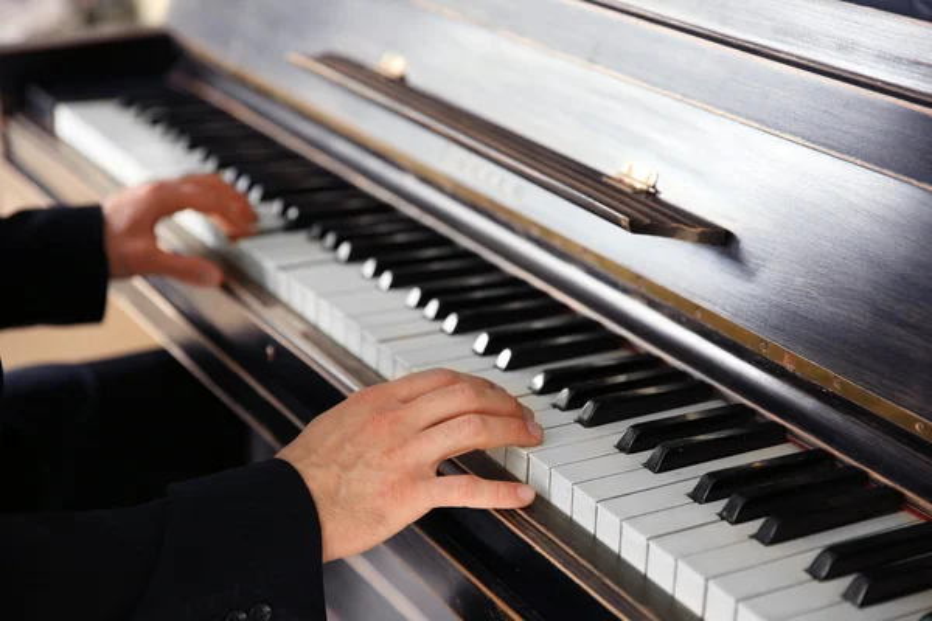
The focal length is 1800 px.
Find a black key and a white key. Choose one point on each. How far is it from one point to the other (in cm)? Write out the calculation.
Black key: at (758, 474), depth ≈ 106.3 cm
White key: at (761, 555), depth ≈ 99.2 cm
Difference across the image ≈ 3.9 cm
Depth difference = 106.3 - 99.2 = 7.1 cm
Total distance = sqrt(difference across the image^2 + depth difference^2) = sqrt(3.9^2 + 7.1^2) = 8.1 cm
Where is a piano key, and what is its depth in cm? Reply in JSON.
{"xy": [653, 480], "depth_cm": 106.2}
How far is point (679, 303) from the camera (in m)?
1.227
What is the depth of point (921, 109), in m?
1.060
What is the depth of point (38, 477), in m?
1.539
